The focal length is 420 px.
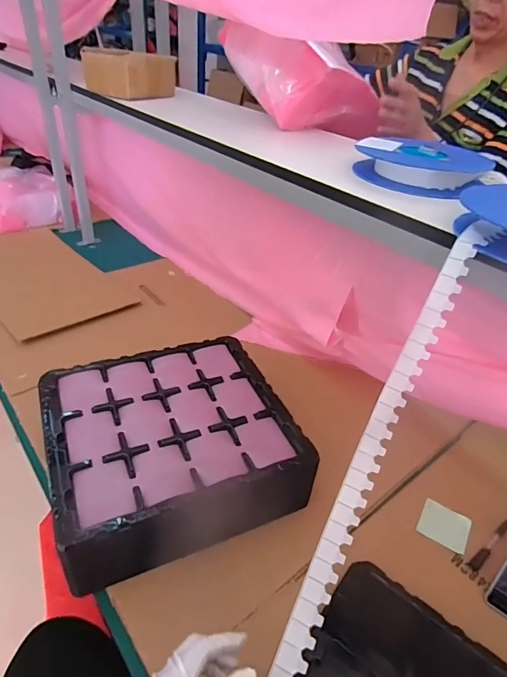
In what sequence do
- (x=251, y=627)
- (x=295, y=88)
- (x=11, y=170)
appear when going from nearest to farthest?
(x=251, y=627) < (x=295, y=88) < (x=11, y=170)

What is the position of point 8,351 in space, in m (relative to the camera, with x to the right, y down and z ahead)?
(-0.559, 0.030, 0.971)

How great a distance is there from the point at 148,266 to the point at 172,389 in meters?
0.691

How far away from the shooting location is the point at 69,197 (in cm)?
148.5

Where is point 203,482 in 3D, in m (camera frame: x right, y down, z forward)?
(-0.072, 0.206, 0.610)

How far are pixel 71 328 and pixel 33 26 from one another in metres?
0.885

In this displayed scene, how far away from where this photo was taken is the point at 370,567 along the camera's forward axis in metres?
0.612

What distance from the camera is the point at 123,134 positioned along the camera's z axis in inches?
55.17

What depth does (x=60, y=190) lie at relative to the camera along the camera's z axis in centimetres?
148.4

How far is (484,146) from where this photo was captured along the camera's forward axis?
42.58 inches

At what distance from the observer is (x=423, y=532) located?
0.705 metres

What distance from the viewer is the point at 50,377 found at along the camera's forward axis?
0.743 meters

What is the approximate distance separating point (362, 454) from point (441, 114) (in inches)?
41.61

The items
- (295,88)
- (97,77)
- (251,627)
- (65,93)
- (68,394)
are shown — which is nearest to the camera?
(251,627)

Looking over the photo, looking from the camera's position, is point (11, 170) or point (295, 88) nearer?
point (295, 88)

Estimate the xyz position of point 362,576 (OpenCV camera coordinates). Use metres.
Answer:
(0.154, 0.336, 0.598)

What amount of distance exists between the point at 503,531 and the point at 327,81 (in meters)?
0.884

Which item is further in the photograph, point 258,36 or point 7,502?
point 7,502

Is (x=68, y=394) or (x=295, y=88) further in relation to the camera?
(x=295, y=88)

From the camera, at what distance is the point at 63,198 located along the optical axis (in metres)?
1.505

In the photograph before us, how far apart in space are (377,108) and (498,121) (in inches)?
14.98

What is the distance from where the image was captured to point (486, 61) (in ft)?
3.420

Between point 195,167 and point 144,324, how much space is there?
52.0 cm
